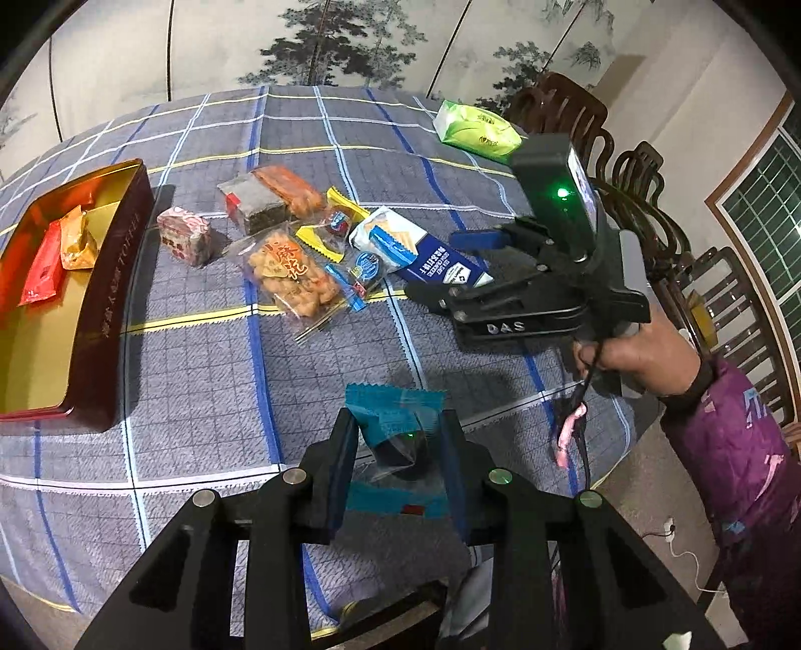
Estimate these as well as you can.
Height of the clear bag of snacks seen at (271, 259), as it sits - 2.1 cm
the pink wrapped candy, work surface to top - 3.1 cm
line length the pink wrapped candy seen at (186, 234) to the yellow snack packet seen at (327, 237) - 11.0 cm
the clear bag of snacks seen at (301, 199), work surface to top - 2.2 cm
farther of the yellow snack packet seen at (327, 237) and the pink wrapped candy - The yellow snack packet
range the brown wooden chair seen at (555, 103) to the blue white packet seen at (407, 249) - 145.7 cm
